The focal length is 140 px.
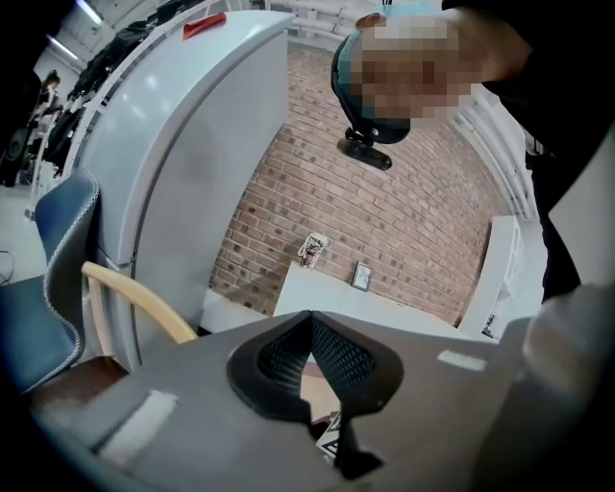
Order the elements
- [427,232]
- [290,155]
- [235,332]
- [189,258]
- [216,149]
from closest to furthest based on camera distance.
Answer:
1. [235,332]
2. [216,149]
3. [189,258]
4. [290,155]
5. [427,232]

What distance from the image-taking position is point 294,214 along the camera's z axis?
761 mm

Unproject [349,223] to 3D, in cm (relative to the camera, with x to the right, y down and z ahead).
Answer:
(22.3, -11.3, 78.9)

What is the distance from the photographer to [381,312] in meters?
0.52

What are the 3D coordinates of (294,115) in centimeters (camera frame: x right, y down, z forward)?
(-8.7, -76.8, 70.6)

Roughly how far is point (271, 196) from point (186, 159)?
491mm

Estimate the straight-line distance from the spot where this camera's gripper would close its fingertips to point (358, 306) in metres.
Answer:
0.46

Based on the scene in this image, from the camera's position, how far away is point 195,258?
493 mm

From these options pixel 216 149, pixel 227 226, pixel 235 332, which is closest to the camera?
pixel 235 332

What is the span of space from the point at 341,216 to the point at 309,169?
31.2cm

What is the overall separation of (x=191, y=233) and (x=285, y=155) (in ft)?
2.01

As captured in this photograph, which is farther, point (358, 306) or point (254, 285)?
point (254, 285)

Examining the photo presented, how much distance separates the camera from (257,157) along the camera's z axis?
61.0 centimetres

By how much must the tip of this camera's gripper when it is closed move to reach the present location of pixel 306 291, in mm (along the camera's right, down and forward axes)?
(-17, 91, 317)

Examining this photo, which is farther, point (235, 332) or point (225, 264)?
point (225, 264)

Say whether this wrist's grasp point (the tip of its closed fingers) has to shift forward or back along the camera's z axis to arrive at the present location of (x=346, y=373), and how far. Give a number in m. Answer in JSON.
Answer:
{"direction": "back", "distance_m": 0.044}

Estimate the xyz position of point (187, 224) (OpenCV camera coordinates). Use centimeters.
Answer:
(-38.0, -6.1, 37.9)

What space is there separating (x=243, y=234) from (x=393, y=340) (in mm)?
800

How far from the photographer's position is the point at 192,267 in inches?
19.28

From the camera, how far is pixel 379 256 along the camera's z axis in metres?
0.82

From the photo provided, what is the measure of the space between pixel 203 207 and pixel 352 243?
0.72m

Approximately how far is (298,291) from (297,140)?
0.79m

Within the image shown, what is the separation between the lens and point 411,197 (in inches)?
31.79

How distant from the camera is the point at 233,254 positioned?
753 mm

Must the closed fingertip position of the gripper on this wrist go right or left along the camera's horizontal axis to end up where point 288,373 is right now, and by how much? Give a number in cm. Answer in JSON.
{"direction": "left", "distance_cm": 2.1}

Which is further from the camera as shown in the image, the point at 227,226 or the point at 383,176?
the point at 383,176

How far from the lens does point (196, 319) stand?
2.156ft
